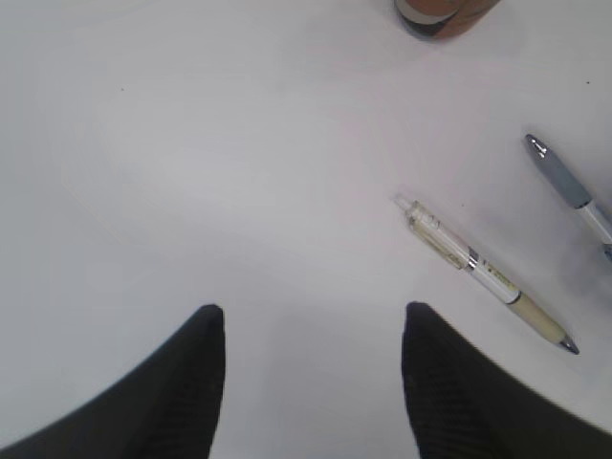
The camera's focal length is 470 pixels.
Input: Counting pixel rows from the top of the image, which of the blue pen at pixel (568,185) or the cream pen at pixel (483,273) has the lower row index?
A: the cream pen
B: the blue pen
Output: B
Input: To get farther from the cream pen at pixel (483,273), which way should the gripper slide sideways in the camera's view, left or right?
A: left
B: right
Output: A
